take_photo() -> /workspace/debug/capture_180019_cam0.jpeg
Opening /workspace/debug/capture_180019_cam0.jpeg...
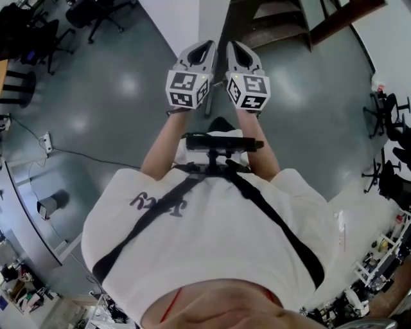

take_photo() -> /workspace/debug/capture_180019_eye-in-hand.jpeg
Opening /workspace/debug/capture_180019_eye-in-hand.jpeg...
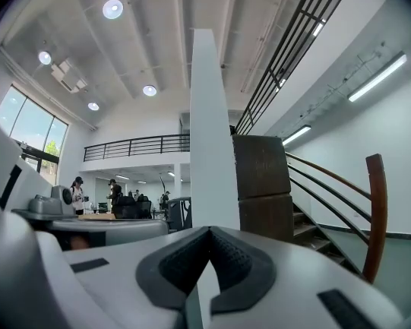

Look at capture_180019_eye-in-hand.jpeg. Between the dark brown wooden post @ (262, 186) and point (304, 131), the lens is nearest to the dark brown wooden post @ (262, 186).
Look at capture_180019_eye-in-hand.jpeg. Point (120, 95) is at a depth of 16 feet.
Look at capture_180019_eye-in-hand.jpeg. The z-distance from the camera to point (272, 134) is 8 feet.
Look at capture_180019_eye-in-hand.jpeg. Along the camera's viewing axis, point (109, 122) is 18 feet out.
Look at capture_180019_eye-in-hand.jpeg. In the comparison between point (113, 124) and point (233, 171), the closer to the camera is point (233, 171).
